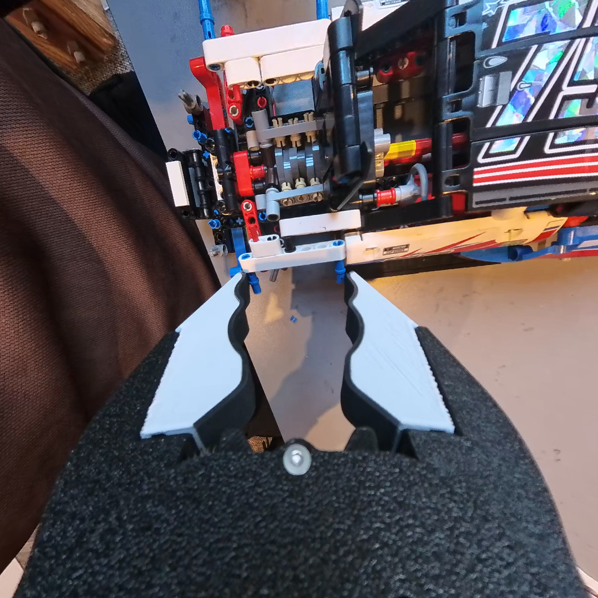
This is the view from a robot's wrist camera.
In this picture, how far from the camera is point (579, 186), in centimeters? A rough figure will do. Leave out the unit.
9
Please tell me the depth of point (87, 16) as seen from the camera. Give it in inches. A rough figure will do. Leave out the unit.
25
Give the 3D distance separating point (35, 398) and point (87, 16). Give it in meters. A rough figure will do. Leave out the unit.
0.99
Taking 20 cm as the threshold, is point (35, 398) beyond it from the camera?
no
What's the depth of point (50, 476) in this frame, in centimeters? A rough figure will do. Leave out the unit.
13
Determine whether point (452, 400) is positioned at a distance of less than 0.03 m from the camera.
no
